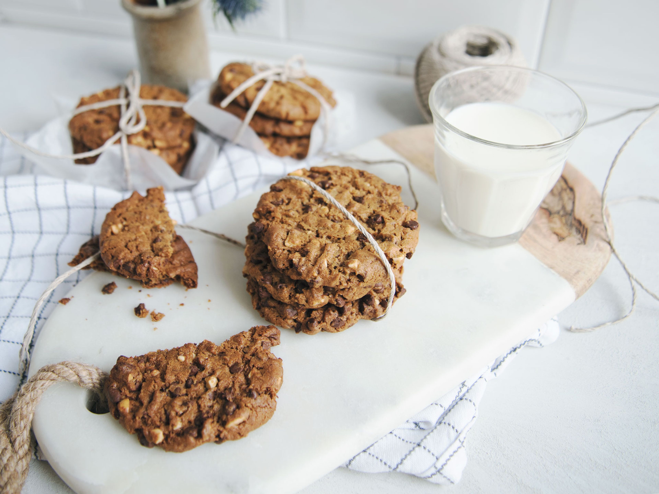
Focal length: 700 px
Judging by eye, the ball of twine at (x=462, y=57) is 468 mm from the camera.
Between the ball of twine at (x=462, y=57) and the broken cookie half at (x=198, y=390), the distance is 287 mm.
From where the picture was taken, the broken cookie half at (x=198, y=390) is about 310 mm away.
Along its longest axis, the broken cookie half at (x=198, y=390) measures 79 mm.
